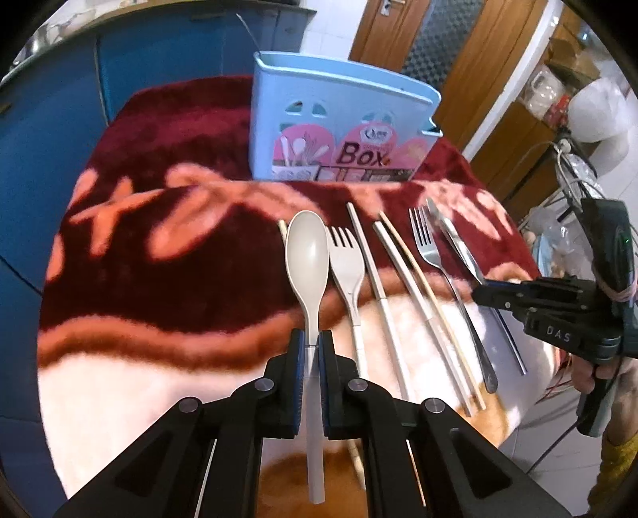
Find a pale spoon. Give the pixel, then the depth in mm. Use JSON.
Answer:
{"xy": [307, 255], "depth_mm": 145}

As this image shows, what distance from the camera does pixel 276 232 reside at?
0.179 metres

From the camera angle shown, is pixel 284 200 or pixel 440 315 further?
pixel 284 200

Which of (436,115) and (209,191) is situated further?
(436,115)

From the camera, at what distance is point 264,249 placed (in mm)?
170

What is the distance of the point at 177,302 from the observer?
139 mm

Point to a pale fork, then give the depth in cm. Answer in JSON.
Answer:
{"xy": [346, 263], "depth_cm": 16.8}

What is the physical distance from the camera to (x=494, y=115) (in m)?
0.920

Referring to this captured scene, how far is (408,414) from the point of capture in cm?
6.6

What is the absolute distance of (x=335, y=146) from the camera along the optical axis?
7.45 inches

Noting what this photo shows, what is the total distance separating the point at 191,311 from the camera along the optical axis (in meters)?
0.139

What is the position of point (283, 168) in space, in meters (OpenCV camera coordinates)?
(-0.026, -0.092, 0.202)

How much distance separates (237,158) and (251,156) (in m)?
0.031

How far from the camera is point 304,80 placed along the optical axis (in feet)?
0.426

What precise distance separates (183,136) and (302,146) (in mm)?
152

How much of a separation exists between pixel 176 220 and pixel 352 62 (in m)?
0.212

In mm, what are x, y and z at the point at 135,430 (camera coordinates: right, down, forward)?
(-105, 93, 94)

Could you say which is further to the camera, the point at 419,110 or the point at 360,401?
the point at 419,110

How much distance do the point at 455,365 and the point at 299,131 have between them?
21.8 cm
